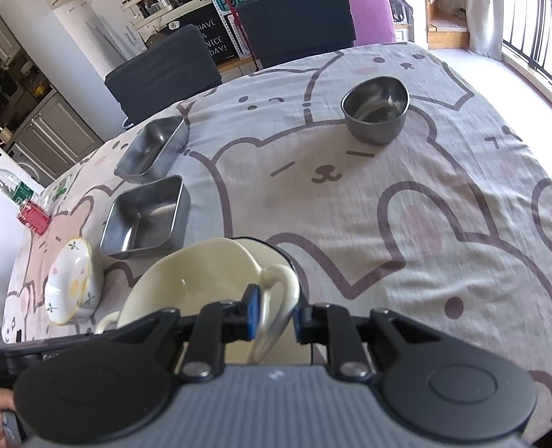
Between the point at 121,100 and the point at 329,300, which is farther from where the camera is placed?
the point at 121,100

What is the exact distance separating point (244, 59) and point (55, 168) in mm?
2305

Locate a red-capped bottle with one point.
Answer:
(34, 217)

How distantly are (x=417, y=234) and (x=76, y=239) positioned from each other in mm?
487

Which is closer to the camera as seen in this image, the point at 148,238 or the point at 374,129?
the point at 374,129

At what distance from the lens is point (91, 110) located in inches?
68.86

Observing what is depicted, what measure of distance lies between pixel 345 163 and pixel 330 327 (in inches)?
10.60

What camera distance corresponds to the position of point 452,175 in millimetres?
261

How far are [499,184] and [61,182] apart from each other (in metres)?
0.956

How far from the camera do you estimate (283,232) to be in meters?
0.292

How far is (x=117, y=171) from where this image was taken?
15.68 inches

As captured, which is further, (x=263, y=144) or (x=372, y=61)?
(x=372, y=61)

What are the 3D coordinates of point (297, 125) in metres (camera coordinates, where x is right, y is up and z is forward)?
(0.032, 0.147, 0.377)

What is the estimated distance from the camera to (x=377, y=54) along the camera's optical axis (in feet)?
1.416

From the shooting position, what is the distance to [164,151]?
0.382 metres

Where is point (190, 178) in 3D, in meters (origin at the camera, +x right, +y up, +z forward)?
(-0.129, 0.070, 0.388)

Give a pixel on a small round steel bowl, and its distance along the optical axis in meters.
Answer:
(376,108), 0.339 meters

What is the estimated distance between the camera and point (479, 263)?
0.206 m

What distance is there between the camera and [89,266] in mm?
305
